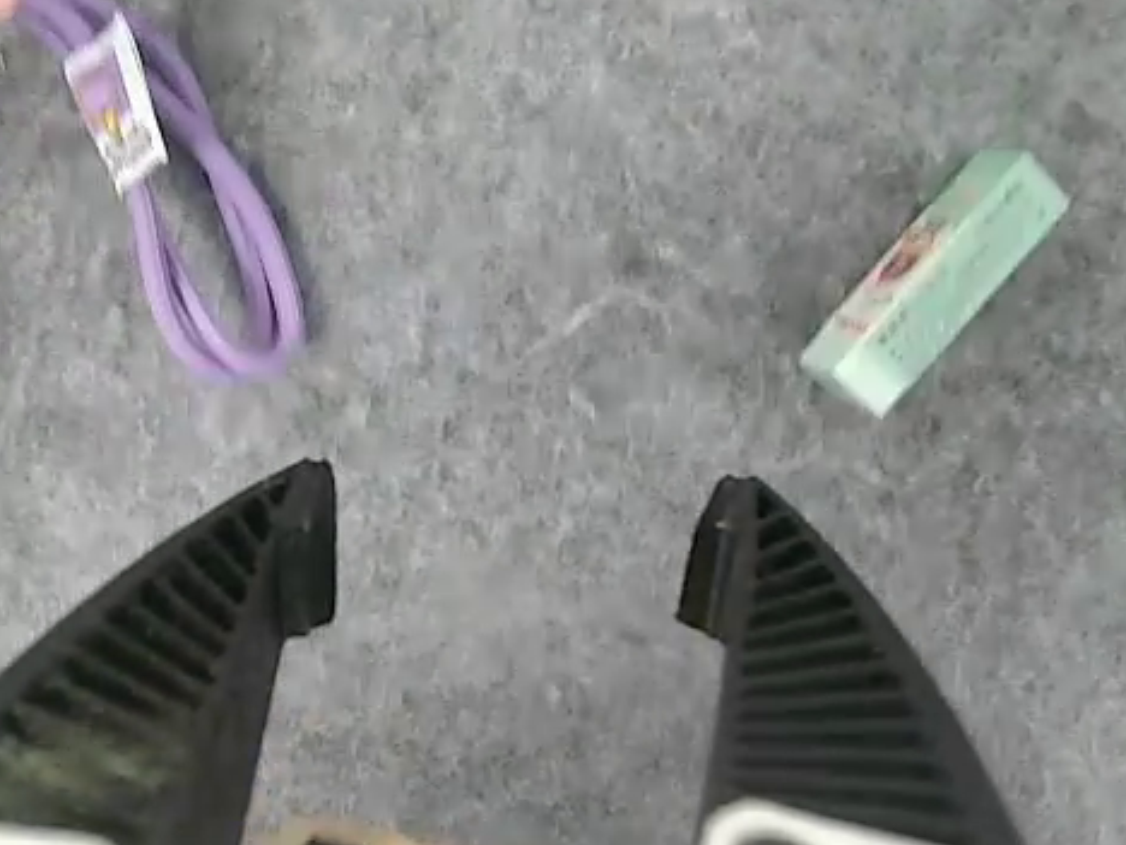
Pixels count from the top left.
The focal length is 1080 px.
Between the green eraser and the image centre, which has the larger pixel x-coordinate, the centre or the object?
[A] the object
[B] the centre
A
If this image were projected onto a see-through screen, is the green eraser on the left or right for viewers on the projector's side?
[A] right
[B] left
A
